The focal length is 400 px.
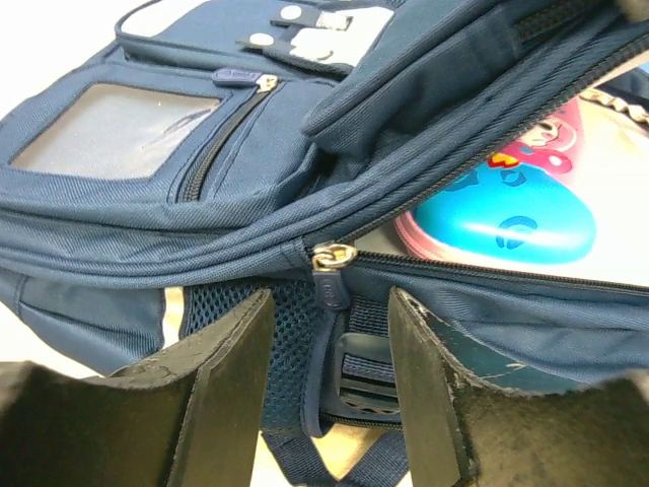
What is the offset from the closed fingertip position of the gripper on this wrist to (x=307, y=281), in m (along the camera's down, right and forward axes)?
(-0.006, -0.008, 0.001)

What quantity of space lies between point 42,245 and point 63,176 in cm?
3.1

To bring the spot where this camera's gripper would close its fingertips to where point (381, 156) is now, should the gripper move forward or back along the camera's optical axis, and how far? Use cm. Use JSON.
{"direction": "back", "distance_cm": 3.0}

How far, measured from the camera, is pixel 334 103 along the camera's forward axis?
117mm

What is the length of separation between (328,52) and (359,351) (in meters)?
0.184

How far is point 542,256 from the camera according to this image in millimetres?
162

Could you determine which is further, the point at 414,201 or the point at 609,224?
the point at 609,224

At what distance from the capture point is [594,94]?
278 millimetres

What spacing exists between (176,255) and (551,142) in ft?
0.614

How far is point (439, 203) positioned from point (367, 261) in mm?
56

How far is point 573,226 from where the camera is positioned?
0.547 feet

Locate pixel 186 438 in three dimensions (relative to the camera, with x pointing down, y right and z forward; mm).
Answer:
(30, -23, 62)

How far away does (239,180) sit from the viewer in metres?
0.148

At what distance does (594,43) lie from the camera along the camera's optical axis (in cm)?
8.8

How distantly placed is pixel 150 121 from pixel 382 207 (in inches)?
5.64

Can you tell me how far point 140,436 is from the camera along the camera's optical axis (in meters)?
0.054

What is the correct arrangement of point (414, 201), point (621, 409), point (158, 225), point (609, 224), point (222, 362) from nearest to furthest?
point (621, 409) → point (222, 362) → point (414, 201) → point (158, 225) → point (609, 224)

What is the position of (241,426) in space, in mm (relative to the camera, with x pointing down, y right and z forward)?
(44, -22, 98)

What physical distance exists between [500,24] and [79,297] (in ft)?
0.668

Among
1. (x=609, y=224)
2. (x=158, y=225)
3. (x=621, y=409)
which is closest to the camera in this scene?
(x=621, y=409)

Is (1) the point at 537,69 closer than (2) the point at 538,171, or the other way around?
(1) the point at 537,69

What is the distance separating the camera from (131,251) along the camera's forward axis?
0.157 meters

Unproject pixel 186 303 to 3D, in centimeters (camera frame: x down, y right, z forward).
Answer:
(2.3, -6.2, 16.9)

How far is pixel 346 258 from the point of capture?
12.8 centimetres

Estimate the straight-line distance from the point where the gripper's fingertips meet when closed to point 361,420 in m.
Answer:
0.057

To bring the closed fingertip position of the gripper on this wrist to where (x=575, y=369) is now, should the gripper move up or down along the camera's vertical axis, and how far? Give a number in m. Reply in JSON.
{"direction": "down", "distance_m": 0.029}

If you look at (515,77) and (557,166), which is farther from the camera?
(557,166)
